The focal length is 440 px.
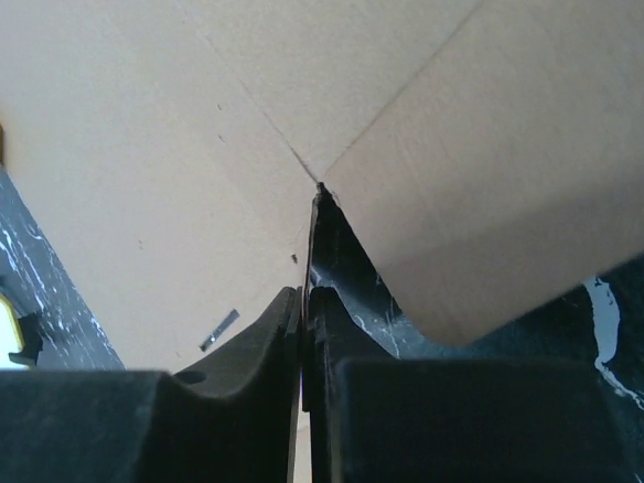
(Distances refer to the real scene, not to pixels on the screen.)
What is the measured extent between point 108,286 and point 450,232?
0.935 feet

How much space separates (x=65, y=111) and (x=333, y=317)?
0.802ft

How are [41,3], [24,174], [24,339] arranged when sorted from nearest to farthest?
[41,3] < [24,174] < [24,339]

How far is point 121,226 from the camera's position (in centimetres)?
27.4

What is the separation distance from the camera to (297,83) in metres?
0.144

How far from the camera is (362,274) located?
15.7cm

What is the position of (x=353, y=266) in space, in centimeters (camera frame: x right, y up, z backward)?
(1.2, -0.9, -15.9)

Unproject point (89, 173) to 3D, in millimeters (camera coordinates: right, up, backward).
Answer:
(-147, 43, -275)

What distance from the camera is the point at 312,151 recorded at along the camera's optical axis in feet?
0.490

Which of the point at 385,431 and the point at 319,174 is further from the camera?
the point at 319,174

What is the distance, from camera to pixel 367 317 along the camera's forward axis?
0.163 metres

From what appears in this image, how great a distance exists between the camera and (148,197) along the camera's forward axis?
0.782 feet

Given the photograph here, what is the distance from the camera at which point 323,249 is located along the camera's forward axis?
165 millimetres

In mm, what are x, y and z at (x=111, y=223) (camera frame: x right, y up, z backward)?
(-136, 12, -283)

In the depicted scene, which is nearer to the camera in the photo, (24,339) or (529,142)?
(529,142)

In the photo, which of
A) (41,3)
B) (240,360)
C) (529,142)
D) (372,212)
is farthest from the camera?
(41,3)

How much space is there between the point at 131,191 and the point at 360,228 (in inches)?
6.42

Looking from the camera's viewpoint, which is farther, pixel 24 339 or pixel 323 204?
pixel 24 339

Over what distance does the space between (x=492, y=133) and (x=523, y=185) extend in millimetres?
15

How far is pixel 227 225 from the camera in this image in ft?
0.651

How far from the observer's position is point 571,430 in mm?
33

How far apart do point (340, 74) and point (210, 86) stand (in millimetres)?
65

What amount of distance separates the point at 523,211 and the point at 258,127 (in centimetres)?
9.9
